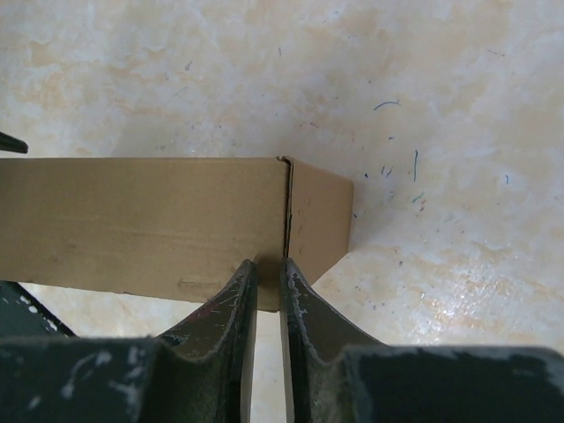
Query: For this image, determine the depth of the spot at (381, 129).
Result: 31.0cm
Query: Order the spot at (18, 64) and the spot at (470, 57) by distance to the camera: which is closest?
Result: The spot at (470, 57)
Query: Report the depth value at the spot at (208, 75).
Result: 35.5cm
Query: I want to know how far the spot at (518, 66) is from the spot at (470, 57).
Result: 3.4cm
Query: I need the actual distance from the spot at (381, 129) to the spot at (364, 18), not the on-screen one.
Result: 9.2cm
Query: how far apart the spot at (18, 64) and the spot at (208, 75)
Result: 24.4cm
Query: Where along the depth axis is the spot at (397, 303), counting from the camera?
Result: 31.0cm
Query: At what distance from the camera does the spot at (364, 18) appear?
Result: 31.1cm
